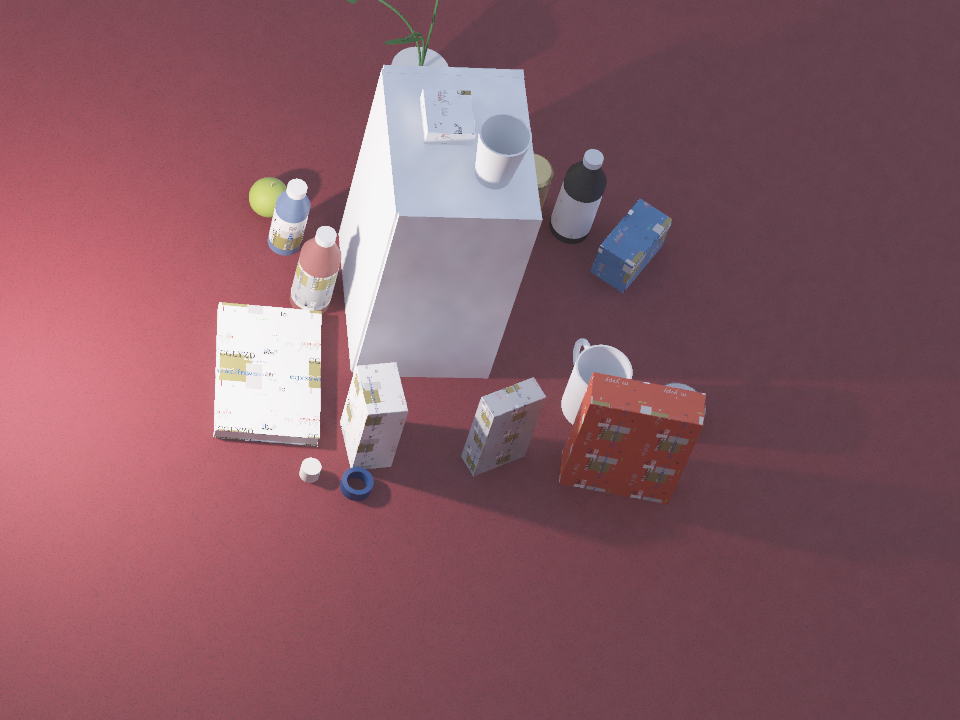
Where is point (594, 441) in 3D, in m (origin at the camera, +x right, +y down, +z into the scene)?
(0.167, 0.119, 5.142)

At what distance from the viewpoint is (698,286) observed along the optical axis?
5.493 meters

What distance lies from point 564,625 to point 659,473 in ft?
0.893

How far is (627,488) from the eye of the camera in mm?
5238

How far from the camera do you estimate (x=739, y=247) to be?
554.9cm

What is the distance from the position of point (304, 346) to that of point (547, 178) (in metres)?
0.466

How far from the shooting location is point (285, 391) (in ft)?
17.134

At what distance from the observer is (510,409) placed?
16.738 ft

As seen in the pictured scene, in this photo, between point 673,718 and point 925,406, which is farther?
point 925,406

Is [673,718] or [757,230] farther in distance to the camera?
[757,230]

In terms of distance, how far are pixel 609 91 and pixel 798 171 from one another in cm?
33.0

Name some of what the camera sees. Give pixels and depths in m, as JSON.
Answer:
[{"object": "box", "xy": [632, 438], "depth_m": 5.125}, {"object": "cup", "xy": [500, 149], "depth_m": 5.004}]

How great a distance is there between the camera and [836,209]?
562.6 centimetres

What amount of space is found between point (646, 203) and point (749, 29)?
483 millimetres

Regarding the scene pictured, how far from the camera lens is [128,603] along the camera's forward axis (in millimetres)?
5006

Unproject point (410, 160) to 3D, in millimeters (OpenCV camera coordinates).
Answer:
(-99, -283, 4997)

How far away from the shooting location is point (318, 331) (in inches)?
208.32
